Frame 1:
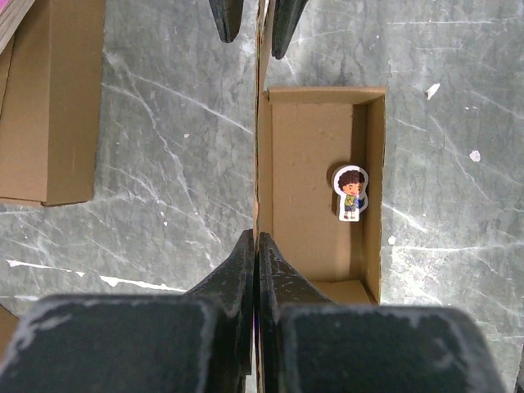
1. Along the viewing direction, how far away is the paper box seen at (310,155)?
30.1cm
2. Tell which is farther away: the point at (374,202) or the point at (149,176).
the point at (149,176)
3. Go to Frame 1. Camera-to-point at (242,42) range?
30.7cm
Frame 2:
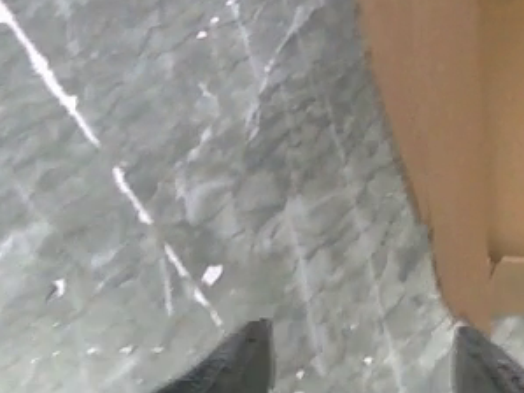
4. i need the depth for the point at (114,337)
26.8cm
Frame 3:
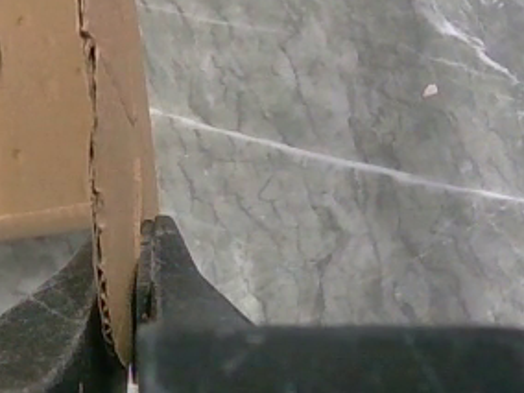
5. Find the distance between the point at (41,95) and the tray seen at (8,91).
1.3cm
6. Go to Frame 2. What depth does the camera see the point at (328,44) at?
33.7cm
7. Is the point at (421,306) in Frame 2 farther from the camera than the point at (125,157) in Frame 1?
no
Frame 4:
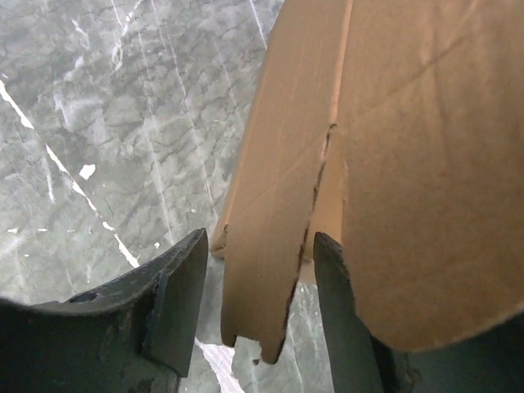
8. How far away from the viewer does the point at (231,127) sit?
22.2cm
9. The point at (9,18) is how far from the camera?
17.9cm
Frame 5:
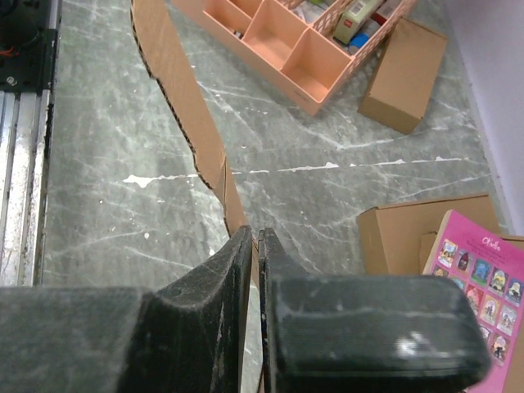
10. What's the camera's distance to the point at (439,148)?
55.0cm
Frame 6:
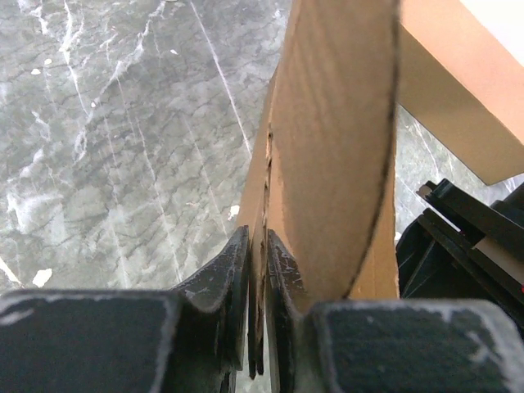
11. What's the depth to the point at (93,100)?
19.8cm
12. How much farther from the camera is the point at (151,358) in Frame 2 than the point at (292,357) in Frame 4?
6.6cm
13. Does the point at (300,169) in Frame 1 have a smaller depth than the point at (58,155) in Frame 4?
no
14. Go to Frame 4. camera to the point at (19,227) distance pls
15.6cm
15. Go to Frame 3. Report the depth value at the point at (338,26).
27.4cm
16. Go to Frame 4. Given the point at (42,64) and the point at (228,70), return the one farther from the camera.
the point at (228,70)
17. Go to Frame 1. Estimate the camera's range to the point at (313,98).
27.8cm
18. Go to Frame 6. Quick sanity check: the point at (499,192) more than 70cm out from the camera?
no
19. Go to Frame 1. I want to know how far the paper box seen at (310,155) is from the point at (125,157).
19.0cm
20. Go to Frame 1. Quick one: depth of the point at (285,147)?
30.1cm
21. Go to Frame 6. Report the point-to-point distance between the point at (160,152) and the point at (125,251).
6.6cm
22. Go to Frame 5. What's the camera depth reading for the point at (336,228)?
48.9cm
